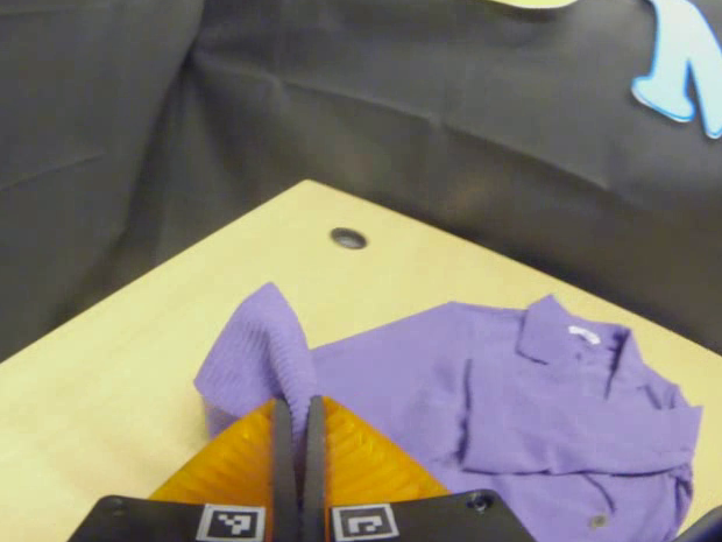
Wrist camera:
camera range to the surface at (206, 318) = 33.2 centimetres
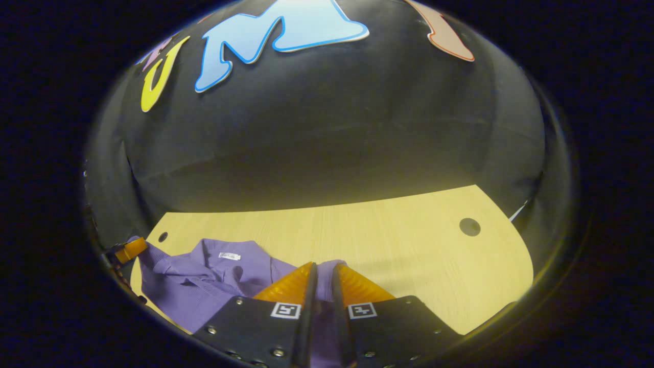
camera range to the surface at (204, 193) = 35.6 centimetres
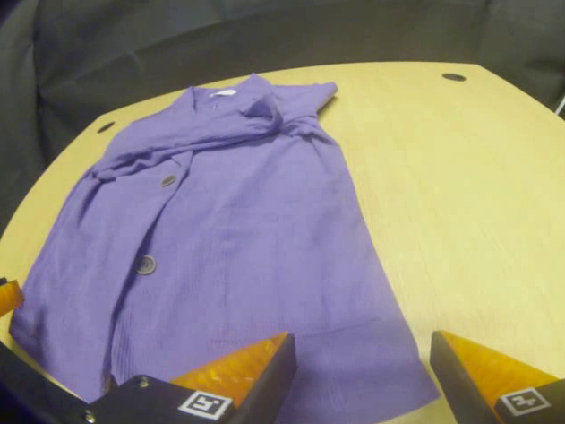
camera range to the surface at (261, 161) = 31.7 centimetres
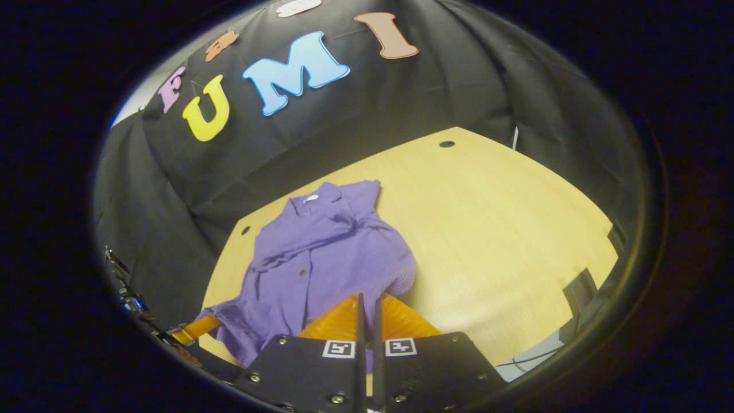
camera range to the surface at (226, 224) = 80.2 centimetres
